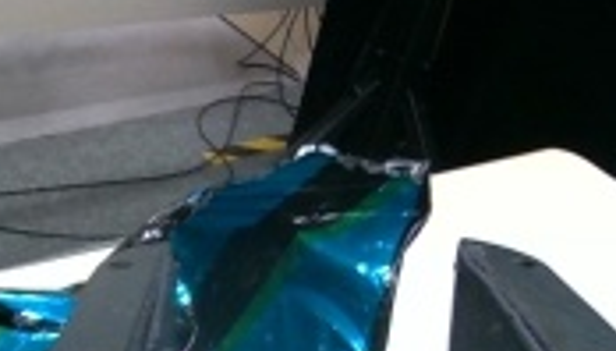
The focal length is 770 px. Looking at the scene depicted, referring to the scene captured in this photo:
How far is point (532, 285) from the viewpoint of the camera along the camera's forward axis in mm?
91

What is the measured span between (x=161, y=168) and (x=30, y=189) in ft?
0.98

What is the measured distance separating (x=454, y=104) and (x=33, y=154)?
2.942ft

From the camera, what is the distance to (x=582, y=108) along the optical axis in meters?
1.51

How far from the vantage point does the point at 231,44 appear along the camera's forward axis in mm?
2186

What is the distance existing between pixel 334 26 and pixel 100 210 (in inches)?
22.48

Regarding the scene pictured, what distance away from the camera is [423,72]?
158.4 cm

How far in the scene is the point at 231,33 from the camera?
7.237 feet

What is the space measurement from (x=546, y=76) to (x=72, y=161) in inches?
38.23

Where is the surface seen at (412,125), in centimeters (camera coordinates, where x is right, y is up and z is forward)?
(20.9, 9.8, 161.8)

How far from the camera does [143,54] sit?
1995 millimetres

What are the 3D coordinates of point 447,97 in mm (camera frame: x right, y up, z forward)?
(293, 162, 1700)

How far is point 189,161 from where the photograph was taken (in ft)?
5.67

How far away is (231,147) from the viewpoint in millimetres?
1823

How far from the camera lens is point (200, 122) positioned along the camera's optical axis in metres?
1.88

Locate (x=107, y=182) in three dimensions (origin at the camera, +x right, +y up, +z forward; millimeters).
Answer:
(-418, -15, 1578)
